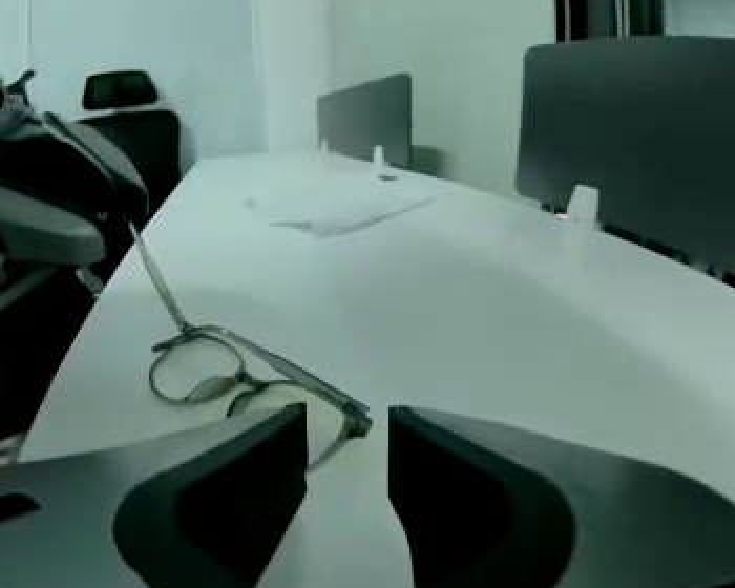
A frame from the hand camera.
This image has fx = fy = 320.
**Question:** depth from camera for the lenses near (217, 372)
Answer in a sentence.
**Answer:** Along the camera's viewing axis, the lenses near (217, 372) is 177 mm out.

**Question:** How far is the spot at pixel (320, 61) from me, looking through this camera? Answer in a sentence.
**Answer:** The z-distance from the camera to the spot at pixel (320, 61) is 1477 mm.

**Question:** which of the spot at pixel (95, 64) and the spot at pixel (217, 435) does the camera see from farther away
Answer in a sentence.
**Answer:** Checking the spot at pixel (95, 64) against the spot at pixel (217, 435), the farther from the camera turns out to be the spot at pixel (95, 64).

